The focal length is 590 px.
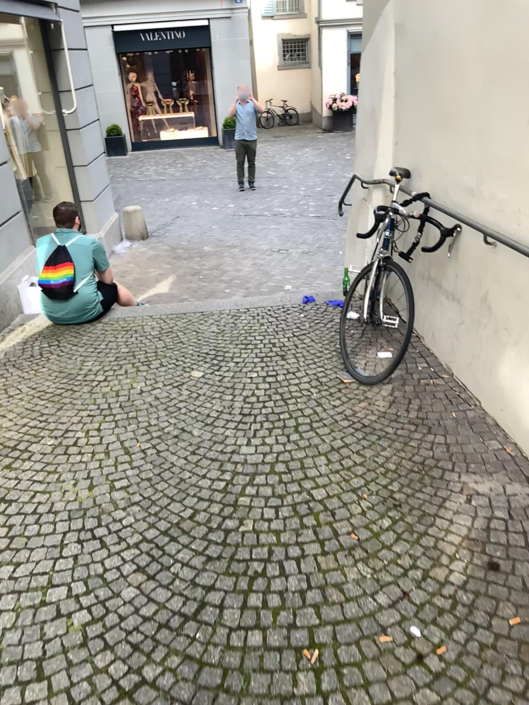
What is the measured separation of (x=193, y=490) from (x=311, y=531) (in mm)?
549

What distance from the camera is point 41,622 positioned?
1.83 metres

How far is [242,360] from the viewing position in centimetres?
361

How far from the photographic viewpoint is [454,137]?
289 cm

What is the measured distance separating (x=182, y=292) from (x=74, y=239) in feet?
3.23

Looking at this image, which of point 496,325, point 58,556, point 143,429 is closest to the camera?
point 58,556

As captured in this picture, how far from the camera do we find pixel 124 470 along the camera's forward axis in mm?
2584

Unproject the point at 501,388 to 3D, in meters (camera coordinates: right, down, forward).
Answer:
(1.05, 0.19, 2.60)

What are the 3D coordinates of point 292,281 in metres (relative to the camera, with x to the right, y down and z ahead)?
(0.24, -0.54, 4.99)

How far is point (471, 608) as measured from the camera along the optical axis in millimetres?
1773

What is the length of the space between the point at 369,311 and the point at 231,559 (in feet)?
7.22

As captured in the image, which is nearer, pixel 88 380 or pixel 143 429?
pixel 143 429

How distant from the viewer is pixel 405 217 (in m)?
3.25

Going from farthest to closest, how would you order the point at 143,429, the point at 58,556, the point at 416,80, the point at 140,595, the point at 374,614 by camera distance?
the point at 416,80 > the point at 143,429 > the point at 58,556 > the point at 140,595 > the point at 374,614

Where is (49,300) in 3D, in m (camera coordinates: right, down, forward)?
(-1.55, -0.32, 4.27)

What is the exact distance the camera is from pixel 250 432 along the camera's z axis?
283cm

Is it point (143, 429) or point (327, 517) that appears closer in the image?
point (327, 517)

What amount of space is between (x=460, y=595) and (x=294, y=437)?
109cm

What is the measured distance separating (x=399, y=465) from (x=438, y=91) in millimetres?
1944

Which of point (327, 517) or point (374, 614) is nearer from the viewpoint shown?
point (374, 614)

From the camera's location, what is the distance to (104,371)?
357 cm

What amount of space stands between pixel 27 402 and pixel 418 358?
2236 millimetres

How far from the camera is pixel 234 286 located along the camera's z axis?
4953 millimetres
